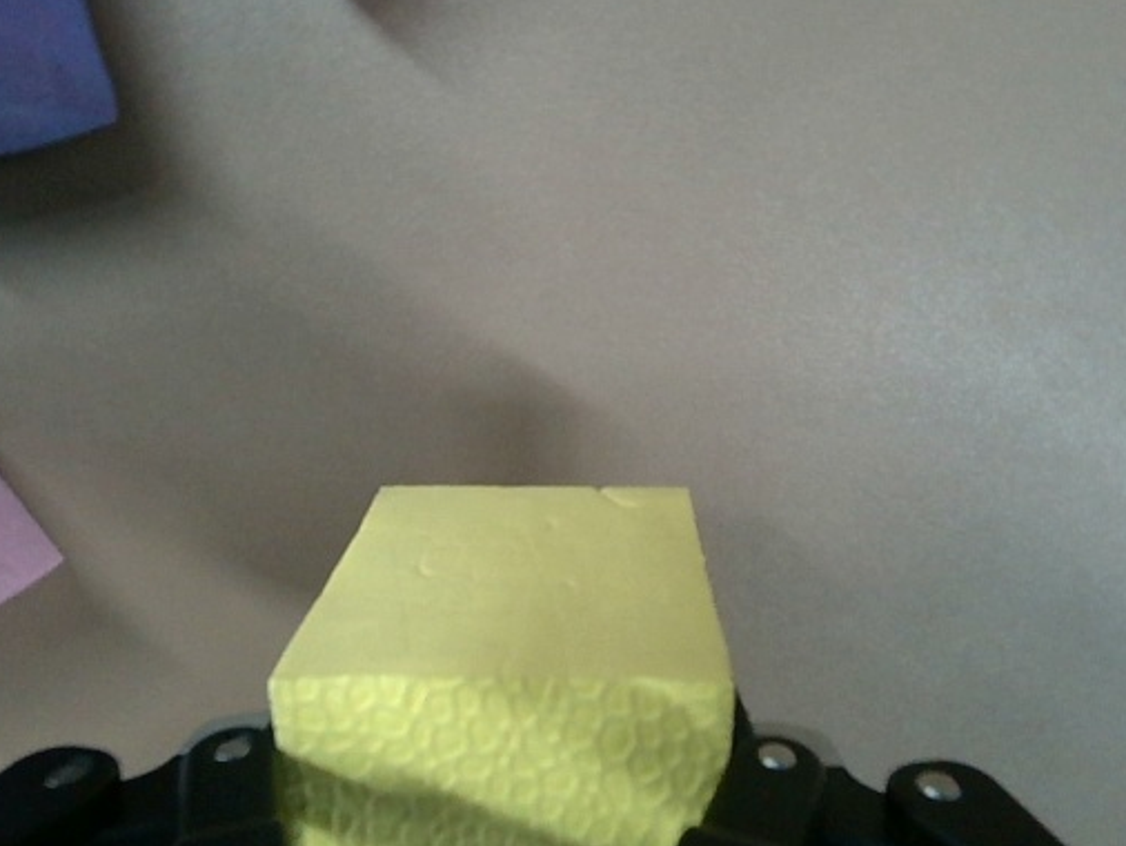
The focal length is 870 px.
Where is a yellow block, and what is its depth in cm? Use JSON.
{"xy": [501, 686], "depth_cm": 11.0}
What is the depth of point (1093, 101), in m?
0.19
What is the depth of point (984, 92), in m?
0.19
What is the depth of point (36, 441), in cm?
21.6
